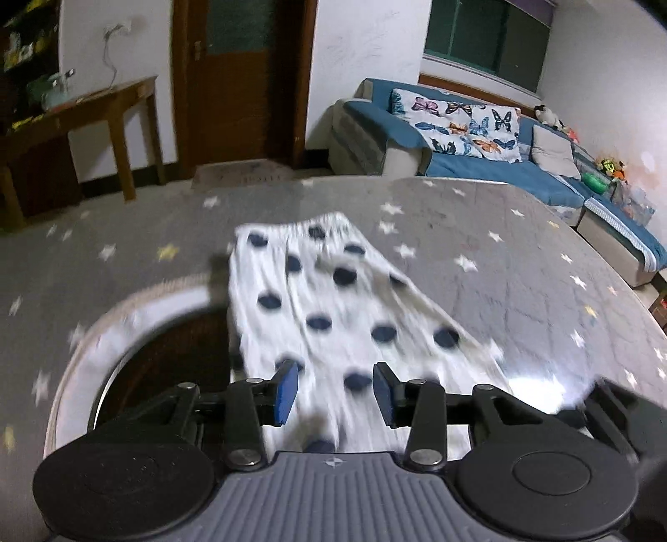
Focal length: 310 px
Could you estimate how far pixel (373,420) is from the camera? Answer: approximately 7.0 inches
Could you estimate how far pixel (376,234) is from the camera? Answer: approximately 13.5 inches
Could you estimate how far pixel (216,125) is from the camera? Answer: approximately 71.9 inches
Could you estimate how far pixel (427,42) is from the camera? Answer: approximately 80.2 inches
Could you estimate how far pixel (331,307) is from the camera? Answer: approximately 9.9 inches
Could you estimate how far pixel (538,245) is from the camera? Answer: approximately 15.2 inches
